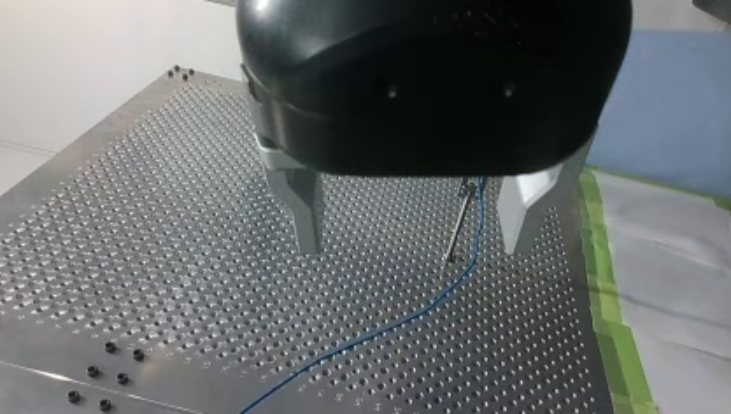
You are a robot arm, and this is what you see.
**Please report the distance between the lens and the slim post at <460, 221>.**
roughly 711 millimeters

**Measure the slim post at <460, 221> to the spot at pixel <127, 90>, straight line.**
roughly 1345 millimeters

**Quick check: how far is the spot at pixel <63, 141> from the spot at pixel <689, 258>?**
roughly 1843 millimeters

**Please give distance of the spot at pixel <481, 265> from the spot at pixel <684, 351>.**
roughly 275 millimeters

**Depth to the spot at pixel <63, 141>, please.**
roughly 1823 millimeters

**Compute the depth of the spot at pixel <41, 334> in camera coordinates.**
roughly 542 millimeters

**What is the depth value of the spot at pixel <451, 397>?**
roughly 556 millimeters

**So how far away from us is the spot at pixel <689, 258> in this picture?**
roughly 853 millimeters

